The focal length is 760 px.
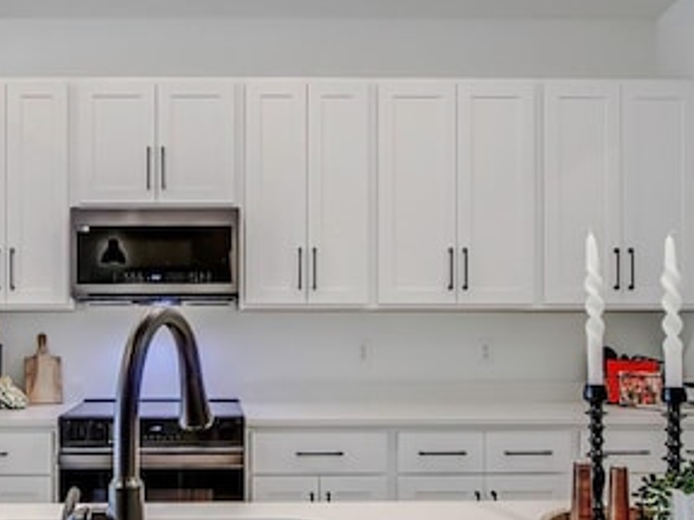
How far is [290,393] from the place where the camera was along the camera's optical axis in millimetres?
3649

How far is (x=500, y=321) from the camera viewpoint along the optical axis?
3852 millimetres

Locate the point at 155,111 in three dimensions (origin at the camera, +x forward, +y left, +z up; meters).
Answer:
(3.29, 0.85, 0.65)

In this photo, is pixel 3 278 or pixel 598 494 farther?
pixel 3 278

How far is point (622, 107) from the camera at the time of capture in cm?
370

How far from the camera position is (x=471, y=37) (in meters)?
3.96

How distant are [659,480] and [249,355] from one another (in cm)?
263

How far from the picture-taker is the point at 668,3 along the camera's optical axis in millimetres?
3948

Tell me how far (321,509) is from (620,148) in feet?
8.90

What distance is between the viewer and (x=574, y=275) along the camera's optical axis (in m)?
3.59

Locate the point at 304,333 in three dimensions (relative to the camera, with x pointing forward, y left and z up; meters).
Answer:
(3.68, 0.22, -0.36)

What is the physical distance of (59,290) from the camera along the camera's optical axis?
3.18 meters

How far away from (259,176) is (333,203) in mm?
352

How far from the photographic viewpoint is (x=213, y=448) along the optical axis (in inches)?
116

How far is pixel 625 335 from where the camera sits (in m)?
3.99

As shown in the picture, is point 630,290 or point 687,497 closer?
point 687,497

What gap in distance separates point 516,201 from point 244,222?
1219 millimetres

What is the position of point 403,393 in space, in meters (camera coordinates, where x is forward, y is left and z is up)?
(3.74, -0.26, -0.66)

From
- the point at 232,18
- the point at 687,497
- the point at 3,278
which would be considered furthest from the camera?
the point at 232,18

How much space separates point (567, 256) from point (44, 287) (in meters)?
2.33

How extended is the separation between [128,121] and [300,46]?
1.00 meters

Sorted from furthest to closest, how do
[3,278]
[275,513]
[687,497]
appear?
[3,278], [275,513], [687,497]

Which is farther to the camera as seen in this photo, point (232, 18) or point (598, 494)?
point (232, 18)
